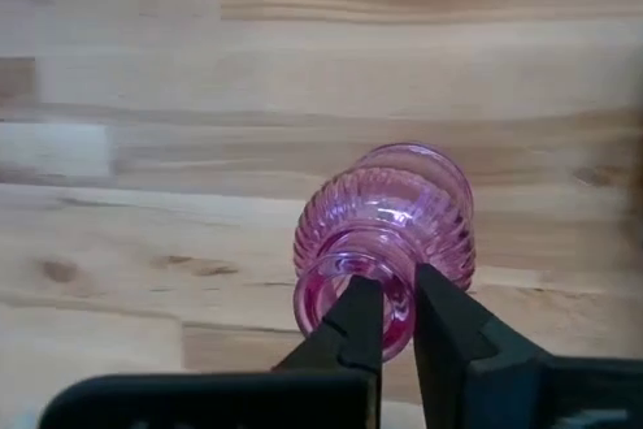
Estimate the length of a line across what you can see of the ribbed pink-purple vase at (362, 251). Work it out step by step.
Real size: about 5.4 cm
Edge pixels: (294, 251), (474, 251)
Size in pixels = 474 - 294 = 180 px
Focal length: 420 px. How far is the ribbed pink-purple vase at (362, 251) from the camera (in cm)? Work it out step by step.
Distance = focal length * real size / size in pixels = 420 * 5.4 / 180 = 12.6 cm
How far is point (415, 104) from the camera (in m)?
0.235
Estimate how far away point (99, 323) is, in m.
0.319
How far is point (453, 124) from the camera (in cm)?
23.2
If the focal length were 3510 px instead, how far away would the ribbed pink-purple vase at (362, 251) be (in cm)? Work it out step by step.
Distance = focal length * real size / size in pixels = 3510 * 5.4 / 180 = 105.3 cm
